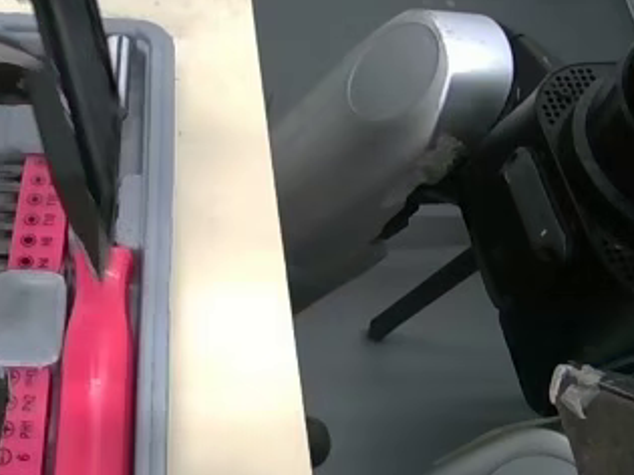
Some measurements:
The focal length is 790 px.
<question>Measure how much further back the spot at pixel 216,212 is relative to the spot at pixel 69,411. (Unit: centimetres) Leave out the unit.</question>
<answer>6.7</answer>
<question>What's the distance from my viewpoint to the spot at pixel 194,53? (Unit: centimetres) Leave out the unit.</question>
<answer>31.3</answer>
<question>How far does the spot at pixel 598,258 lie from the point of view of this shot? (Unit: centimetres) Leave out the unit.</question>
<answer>31.7</answer>
